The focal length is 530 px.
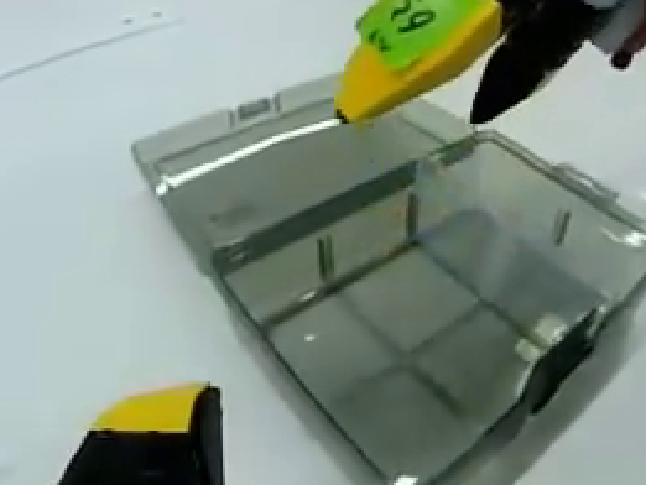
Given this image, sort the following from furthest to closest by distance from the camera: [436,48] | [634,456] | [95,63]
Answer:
[95,63], [634,456], [436,48]

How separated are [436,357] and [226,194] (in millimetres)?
125

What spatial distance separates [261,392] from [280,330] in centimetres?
3.1

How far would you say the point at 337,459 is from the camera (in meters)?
0.185

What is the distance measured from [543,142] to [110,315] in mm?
288

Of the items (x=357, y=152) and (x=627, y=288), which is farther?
(x=357, y=152)

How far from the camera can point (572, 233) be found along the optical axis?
231mm

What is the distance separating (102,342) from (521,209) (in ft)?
0.710

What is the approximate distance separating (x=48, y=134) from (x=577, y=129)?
1.286 feet

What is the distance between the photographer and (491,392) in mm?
199

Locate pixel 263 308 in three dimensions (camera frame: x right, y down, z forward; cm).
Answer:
(-2.7, 2.8, 22.6)

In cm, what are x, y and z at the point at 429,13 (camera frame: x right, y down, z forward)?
(2.3, -5.2, 10.9)

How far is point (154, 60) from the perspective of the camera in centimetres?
42.7

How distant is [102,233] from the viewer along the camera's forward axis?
274 millimetres

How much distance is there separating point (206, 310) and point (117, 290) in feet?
0.163

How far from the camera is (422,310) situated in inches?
9.13

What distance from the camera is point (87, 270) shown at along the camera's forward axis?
0.255 meters

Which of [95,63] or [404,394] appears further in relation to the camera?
[95,63]

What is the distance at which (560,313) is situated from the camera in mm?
223

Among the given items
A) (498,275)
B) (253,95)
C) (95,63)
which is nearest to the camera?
(498,275)

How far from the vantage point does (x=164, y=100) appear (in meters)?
0.375

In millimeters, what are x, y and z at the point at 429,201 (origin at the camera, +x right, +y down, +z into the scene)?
(53, -20, 255)

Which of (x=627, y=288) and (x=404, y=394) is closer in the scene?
(x=627, y=288)
